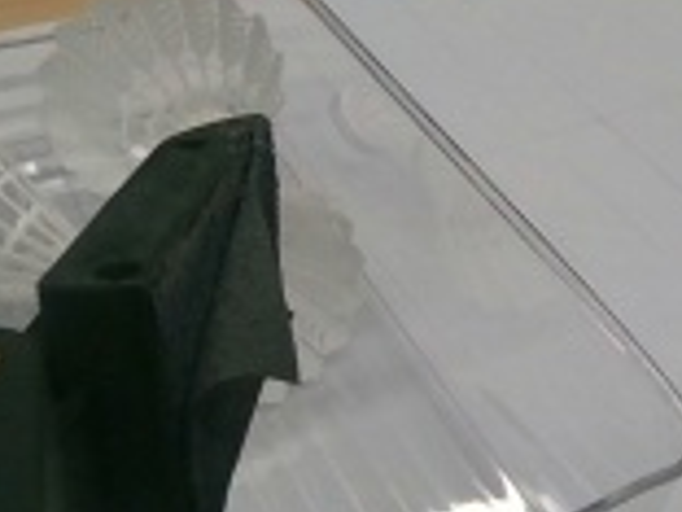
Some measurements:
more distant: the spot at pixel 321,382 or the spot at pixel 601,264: The spot at pixel 601,264.
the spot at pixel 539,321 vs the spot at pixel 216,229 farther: The spot at pixel 539,321.
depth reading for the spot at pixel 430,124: 23.9 centimetres.
